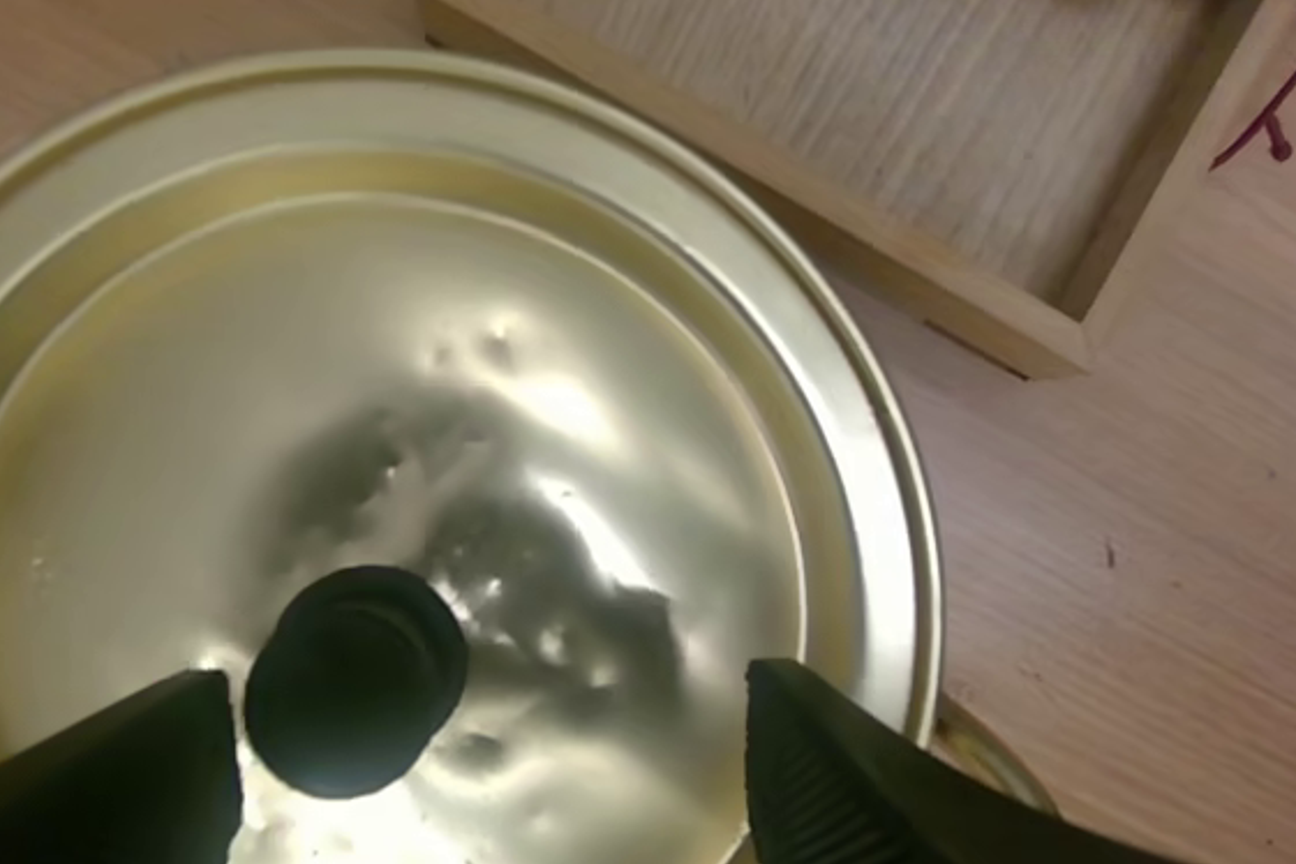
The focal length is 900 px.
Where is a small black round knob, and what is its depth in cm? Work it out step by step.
Position in the image: (354, 682)
Opposite edges: (279, 780), (426, 584)
Apparent size = √((426 - 279)² + (780 - 584)²) = 245 px
Real size ≈ 3.2 cm
Distance = focal length × real size / apparent size = 900 × 3.2 / 245 = 11.8 cm
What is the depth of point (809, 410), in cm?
13.7
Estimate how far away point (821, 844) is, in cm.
9.2
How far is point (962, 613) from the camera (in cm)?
21.8
